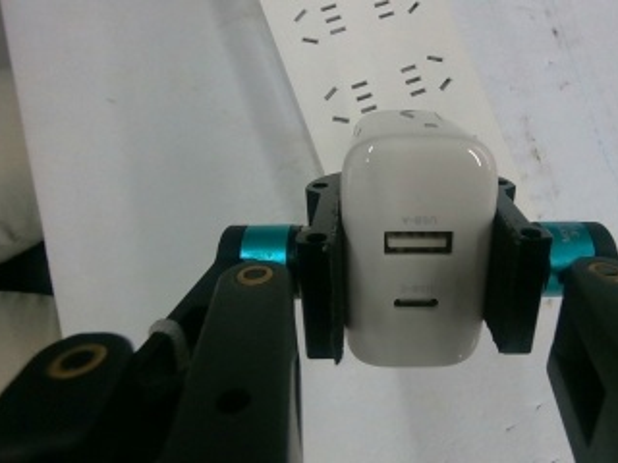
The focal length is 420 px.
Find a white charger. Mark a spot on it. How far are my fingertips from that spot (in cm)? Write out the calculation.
Where the fingertips would meet: at (405, 255), depth ≈ 11.2 cm
White charger: at (418, 257), depth ≈ 9.5 cm
Ahead = object depth − fingertip depth = 9.5 − 11.2 = -1.7 cm
Right of the fingertips ≈ 0.2 cm
Down from the fingertips ≈ -0.1 cm
Total distance = √(ahead² + right² + down²) = √((-1.7)² + 0.2² + (-0.1)²) = 1.7 cm
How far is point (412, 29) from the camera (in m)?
0.204
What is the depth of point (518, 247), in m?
0.082
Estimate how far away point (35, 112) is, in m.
0.218
